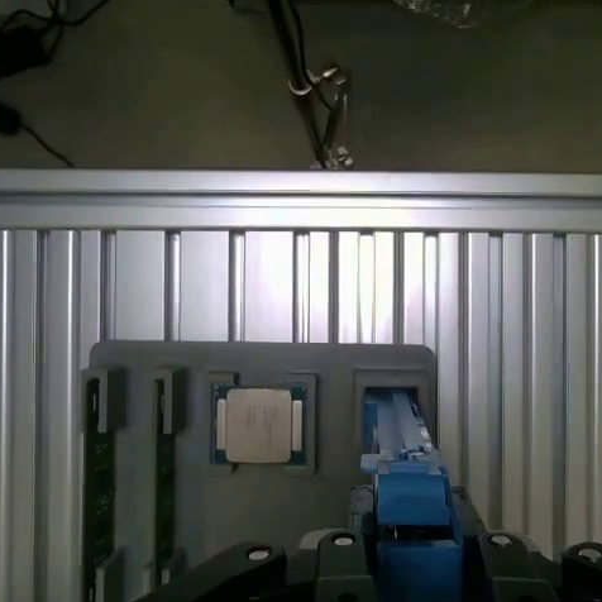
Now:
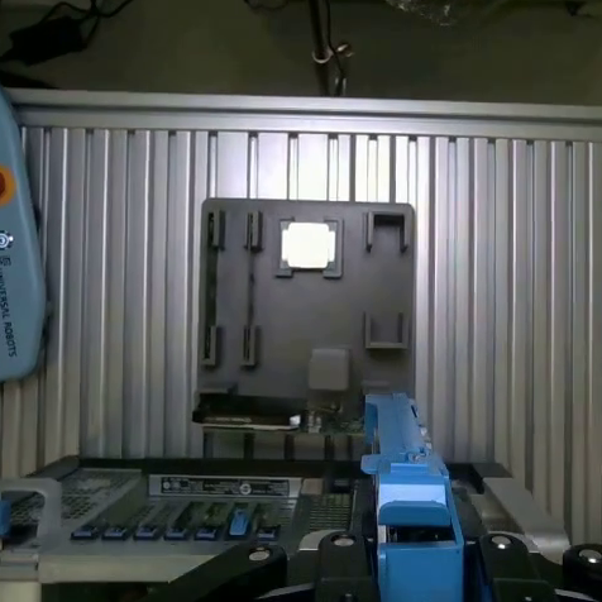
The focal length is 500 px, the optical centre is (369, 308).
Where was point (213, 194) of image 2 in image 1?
[110, 331]
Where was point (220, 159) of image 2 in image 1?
[122, 274]
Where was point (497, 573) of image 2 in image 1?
on the gripper
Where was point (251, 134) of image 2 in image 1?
[169, 233]
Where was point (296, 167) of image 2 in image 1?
[243, 285]
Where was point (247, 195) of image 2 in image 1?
[165, 333]
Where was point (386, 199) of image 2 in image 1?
[388, 338]
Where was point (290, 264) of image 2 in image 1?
[229, 458]
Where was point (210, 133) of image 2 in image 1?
[105, 232]
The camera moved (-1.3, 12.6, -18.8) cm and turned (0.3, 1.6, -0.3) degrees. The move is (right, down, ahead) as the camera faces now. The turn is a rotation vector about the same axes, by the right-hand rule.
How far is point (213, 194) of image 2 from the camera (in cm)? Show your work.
In image 1: (110, 331)
Lens distortion: small
Corrected for the turn = (110, 331) rotated by (-0.3, -1.6, 0.3) degrees = (92, 333)
Parallax in y = 333 − 194 = 139 px
Pixels from centre = 333 − 308 = 25 px
Depth = (focal length × move down − pixels from centre × move ahead) ÷ parallax = (500 × 12.6 − 25 × (-18.8)) ÷ 139 = (6300 − (-470)) ÷ 139 = 6770 ÷ 139 = 48.7 cm
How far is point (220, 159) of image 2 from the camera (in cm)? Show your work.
In image 1: (122, 274)
Lens distortion: small
Corrected for the turn = (122, 274) rotated by (-0.3, -1.6, 0.3) degrees = (105, 275)
Parallax in y = 275 − 159 = 116 px
Pixels from centre = 275 − 308 = -33 px
Depth = (focal length × move down − pixels from centre × move ahead) ÷ parallax = (500 × 12.6 − (-33) × (-18.8)) ÷ 116 = (6300 − 620.4) ÷ 116 = 5679.6 ÷ 116 = 49.0 cm
